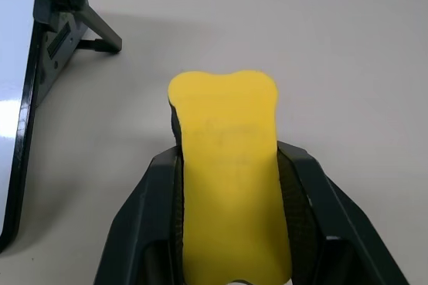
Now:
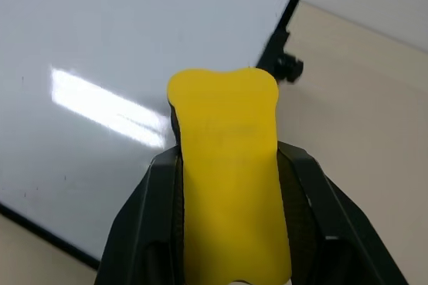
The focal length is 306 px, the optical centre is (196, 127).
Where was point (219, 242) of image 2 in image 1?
moved
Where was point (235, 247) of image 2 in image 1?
moved
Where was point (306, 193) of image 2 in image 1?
on the gripper
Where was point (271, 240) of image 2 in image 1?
moved
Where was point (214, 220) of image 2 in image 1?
moved
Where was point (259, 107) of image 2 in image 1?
moved
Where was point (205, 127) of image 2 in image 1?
moved
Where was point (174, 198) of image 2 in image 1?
on the gripper
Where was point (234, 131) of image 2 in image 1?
moved
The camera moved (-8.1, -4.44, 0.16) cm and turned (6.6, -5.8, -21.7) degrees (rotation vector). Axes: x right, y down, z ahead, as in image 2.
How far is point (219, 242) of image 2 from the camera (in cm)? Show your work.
In image 1: it moved, so can't triangulate
Estimated depth ≈ 8.2 cm
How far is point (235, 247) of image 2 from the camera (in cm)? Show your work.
In image 1: it moved, so can't triangulate
Estimated depth ≈ 8.1 cm
